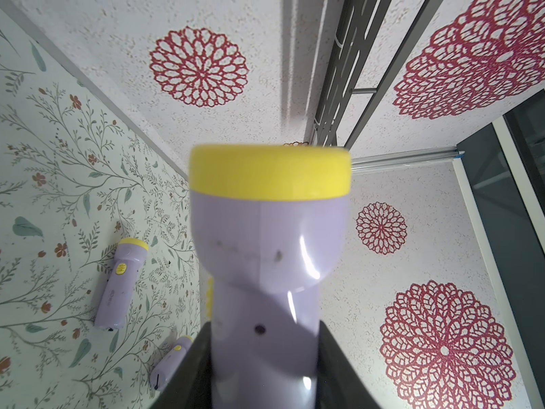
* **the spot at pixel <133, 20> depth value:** 30 centimeters.
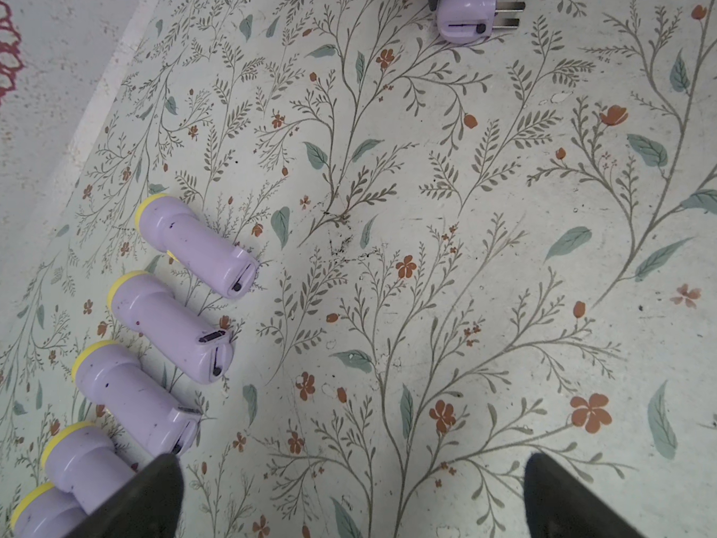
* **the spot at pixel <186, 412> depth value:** 28 centimeters.
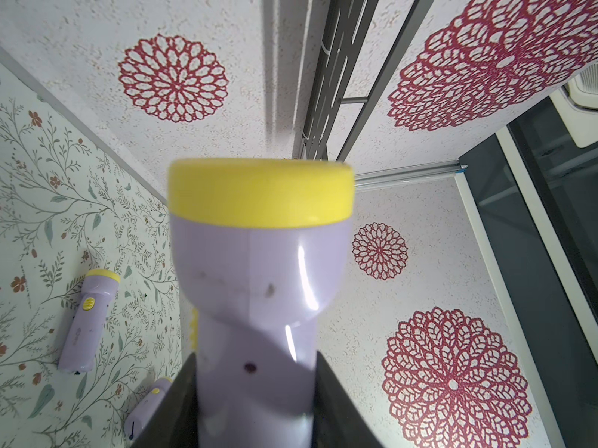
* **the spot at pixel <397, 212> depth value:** 86 centimeters.
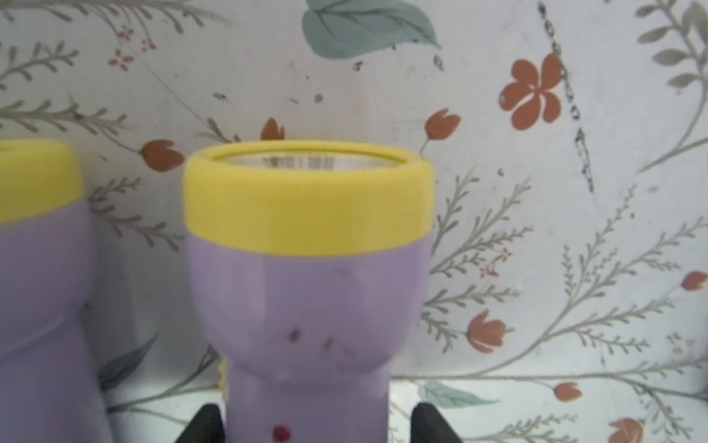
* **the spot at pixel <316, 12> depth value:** 8 centimeters.
